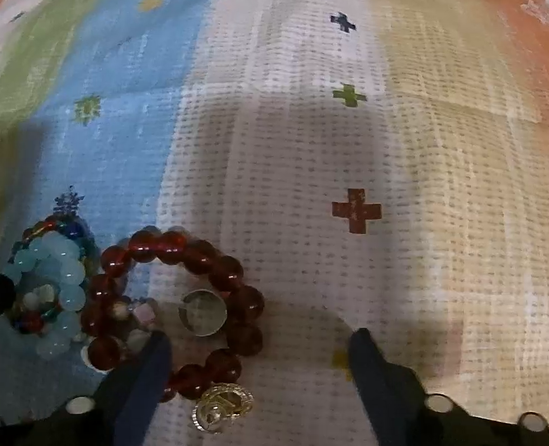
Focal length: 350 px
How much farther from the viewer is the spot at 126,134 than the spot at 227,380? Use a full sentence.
The extra depth of the spot at 126,134 over the spot at 227,380 is 5 centimetres.
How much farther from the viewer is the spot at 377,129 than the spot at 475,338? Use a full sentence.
The extra depth of the spot at 377,129 over the spot at 475,338 is 3 centimetres.
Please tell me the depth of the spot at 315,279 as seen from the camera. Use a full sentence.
From where the picture was taken, the spot at 315,279 is about 13 centimetres away.
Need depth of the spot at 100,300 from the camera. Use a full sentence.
The distance between the lens and the spot at 100,300 is 12 centimetres.
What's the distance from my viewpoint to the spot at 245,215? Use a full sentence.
The distance from the camera to the spot at 245,215 is 14 centimetres.
